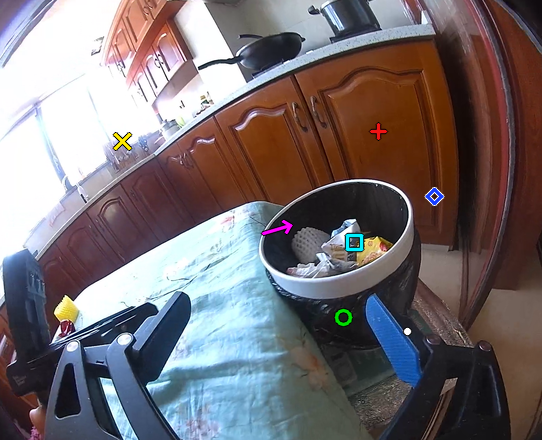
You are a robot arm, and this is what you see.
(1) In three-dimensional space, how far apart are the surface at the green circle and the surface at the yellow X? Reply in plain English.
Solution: Around 217.9 cm.
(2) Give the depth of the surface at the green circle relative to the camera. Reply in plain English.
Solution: Its depth is about 20.1 cm.
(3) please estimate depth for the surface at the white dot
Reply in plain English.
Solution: It's roughly 6.6 cm from the lens.
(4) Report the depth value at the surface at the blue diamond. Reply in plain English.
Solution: Around 55.0 cm.
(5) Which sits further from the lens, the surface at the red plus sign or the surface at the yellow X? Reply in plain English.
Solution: Looks like the surface at the yellow X.
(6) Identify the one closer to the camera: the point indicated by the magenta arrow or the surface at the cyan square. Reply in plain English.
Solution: The surface at the cyan square, it seems.
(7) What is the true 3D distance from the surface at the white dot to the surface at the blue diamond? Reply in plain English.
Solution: It's about 68.5 cm.
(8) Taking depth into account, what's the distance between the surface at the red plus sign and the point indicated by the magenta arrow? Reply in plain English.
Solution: Roughly 45.3 cm in a straight line.
